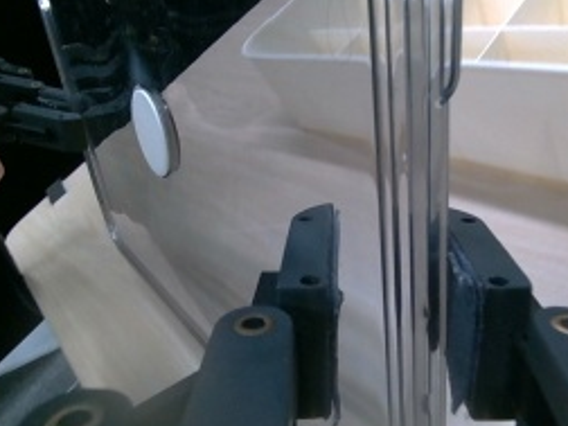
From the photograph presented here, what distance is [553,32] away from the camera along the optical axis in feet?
0.77

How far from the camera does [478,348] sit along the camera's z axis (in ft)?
0.24

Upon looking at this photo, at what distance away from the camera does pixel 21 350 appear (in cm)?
148.6

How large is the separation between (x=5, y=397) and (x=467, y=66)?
1617mm

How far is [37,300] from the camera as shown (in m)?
0.44

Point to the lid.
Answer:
(235,172)

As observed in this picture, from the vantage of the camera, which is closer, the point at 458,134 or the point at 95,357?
the point at 458,134

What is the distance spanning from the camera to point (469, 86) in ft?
0.70

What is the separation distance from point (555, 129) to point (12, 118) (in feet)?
0.99

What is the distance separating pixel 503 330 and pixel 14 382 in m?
1.69

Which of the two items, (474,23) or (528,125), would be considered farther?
(474,23)

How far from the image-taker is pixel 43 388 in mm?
1400

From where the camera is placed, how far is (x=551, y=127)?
20.0 cm

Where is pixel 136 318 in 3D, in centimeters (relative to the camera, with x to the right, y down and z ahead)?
(-9.8, 7.2, 34.5)

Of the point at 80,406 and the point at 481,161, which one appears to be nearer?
the point at 80,406

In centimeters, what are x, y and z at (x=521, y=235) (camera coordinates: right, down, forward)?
(11.5, 1.1, 22.4)

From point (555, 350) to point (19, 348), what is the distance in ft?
5.40

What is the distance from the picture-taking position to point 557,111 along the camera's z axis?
0.19 metres
